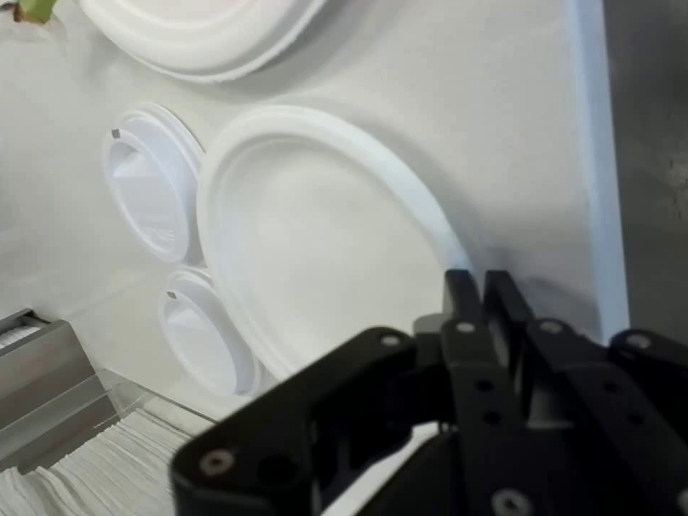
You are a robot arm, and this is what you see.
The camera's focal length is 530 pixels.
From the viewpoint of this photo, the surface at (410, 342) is 120 millimeters away.
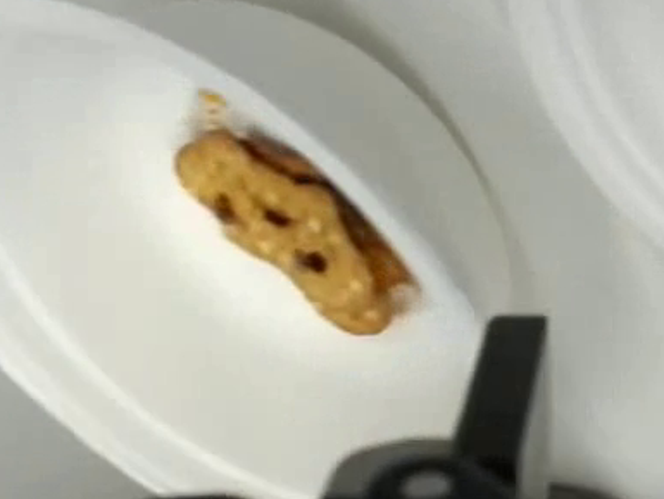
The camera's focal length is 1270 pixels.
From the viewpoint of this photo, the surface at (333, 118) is 243 millimeters away.
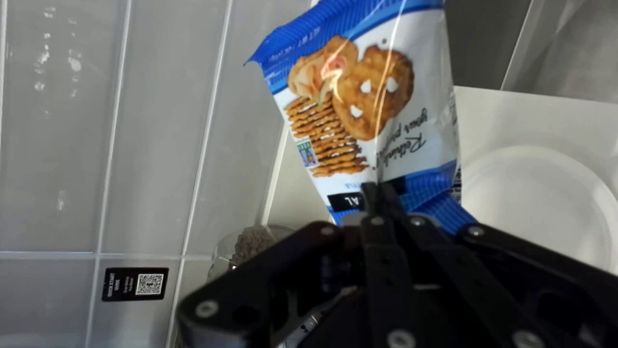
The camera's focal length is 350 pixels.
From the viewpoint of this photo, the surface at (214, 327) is 80 millimeters away.
